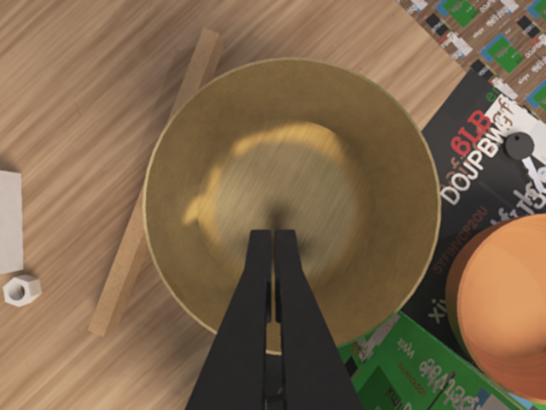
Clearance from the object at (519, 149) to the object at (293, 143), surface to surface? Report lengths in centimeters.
Approximately 11 cm
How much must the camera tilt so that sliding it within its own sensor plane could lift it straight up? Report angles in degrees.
Approximately 88 deg
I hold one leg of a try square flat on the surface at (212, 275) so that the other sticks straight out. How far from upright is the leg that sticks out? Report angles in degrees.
Approximately 86 deg
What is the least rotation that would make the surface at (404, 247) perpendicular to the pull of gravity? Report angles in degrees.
Approximately 86 deg
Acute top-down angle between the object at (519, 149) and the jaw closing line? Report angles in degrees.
Approximately 58 deg
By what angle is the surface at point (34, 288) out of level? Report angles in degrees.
Approximately 90 deg
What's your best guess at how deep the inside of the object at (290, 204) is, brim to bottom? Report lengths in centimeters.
Approximately 7 cm
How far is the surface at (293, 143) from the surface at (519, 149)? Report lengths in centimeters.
Approximately 17 cm
